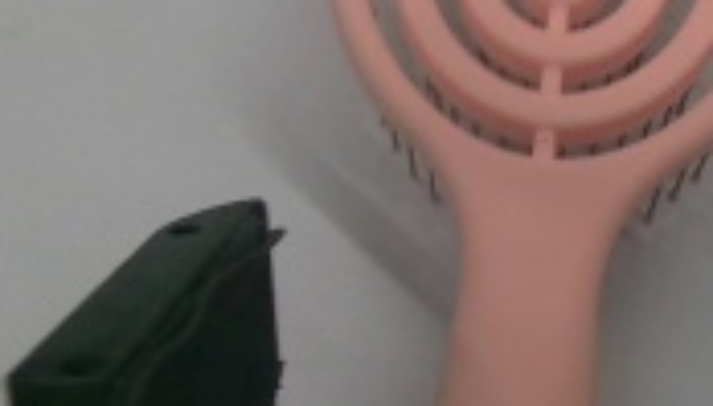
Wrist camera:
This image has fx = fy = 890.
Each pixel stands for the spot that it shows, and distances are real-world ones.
the spot at pixel x=477, y=67 / the spot at pixel x=333, y=354 distance ... 5.1 cm
relative depth the spot at pixel x=460, y=346 wrt the spot at pixel x=63, y=399 ... 4.8 cm
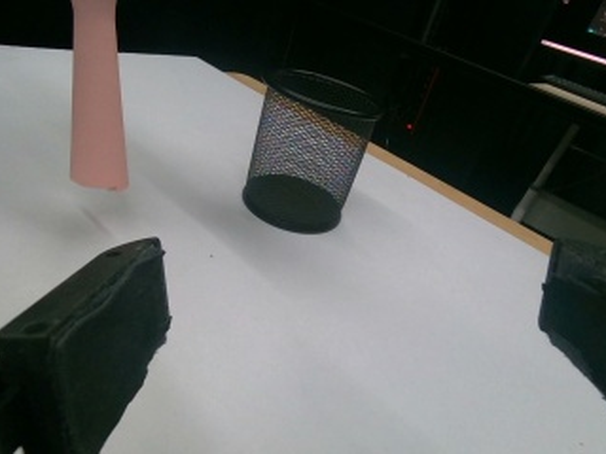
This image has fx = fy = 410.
the spot at pixel x=593, y=205 / the spot at pixel x=563, y=436 distance ... 162.0 cm
relative depth the spot at pixel x=593, y=205 wrt the spot at pixel x=31, y=284 ... 129.4 cm
